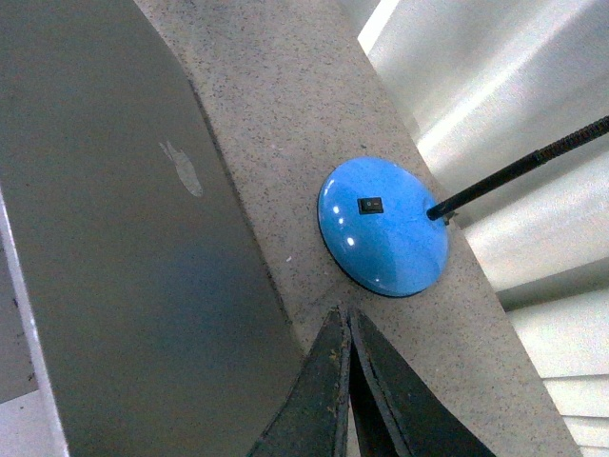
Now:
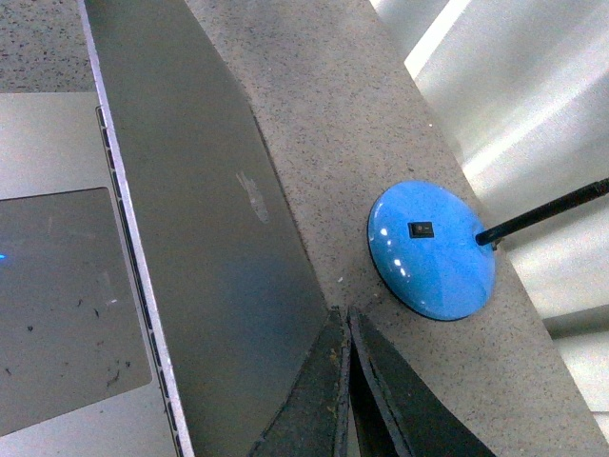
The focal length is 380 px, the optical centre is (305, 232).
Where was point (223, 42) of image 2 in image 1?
[160, 14]
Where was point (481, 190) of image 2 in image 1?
[434, 166]
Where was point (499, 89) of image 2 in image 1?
[451, 63]
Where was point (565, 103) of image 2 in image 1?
[510, 74]
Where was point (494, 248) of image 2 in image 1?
[446, 223]
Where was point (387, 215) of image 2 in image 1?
[339, 192]
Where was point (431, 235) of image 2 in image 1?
[381, 211]
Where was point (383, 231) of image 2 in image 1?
[335, 209]
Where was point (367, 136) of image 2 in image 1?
[318, 113]
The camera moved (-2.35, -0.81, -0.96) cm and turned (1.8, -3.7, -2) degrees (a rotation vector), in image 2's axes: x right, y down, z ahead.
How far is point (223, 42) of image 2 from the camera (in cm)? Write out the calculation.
Same point in image 1: (160, 14)
Lens distortion: small
Corrected for the turn = (160, 14) rotated by (-1.8, 3.7, 2) degrees = (197, 30)
Disparity in x = 197 - 223 = -26 px
Pixels from centre = 197 - 305 = -108 px
Depth = (focal length * move right - pixels from centre * move ahead) / disparity = (380 * (-2.35) - (-108) * (-0.96)) / (-26) = (-893 - 103.68) / (-26) = -996.68 / (-26) = 38.3 cm
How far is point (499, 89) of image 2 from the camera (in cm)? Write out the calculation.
Same point in image 1: (451, 63)
Lens distortion: small
Corrected for the turn = (451, 63) rotated by (-1.8, 3.7, 2) degrees = (483, 78)
Disparity in x = 483 - 499 = -16 px
Pixels from centre = 483 - 305 = 178 px
Depth = (focal length * move right - pixels from centre * move ahead) / disparity = (380 * (-2.35) - 178 * (-0.96)) / (-16) = (-893 - (-170.88)) / (-16) = -722.12 / (-16) = 45.1 cm
